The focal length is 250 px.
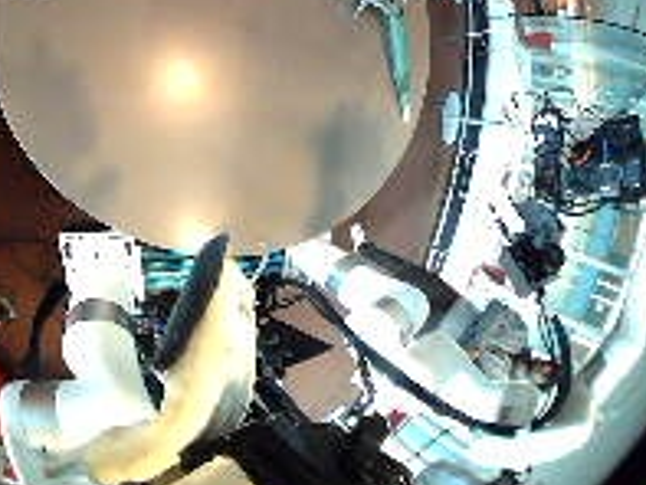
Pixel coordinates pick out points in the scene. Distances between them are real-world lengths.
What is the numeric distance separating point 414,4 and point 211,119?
595 mm

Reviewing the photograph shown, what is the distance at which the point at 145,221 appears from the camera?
0.287 m

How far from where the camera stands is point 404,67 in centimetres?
44.5

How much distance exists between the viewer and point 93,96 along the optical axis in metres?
0.170

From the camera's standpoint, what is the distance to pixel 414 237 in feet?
9.299

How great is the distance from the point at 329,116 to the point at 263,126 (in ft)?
0.447

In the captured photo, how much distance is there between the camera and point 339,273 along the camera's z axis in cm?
51.8

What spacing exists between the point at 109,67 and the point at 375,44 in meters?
0.485

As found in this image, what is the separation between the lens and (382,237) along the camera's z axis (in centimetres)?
231.0

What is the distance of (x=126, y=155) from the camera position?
0.755ft

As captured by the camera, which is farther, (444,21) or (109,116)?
(444,21)

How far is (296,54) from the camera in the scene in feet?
1.020

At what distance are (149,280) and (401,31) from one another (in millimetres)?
708

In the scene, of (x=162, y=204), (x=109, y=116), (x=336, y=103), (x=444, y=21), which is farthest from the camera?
(x=444, y=21)

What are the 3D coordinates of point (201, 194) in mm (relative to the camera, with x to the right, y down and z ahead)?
(-172, -62, 323)

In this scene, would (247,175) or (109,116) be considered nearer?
(109,116)

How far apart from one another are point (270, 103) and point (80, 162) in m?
0.279

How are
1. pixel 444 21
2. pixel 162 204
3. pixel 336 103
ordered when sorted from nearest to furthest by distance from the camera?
pixel 162 204
pixel 336 103
pixel 444 21

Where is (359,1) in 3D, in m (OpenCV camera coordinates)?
(0.095, -0.445, 0.331)

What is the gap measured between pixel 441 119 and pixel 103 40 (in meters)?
2.808

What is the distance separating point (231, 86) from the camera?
275 mm

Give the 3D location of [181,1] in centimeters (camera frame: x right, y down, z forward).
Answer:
(-16.5, -28.6, 17.2)

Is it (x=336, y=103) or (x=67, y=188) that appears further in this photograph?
(x=336, y=103)
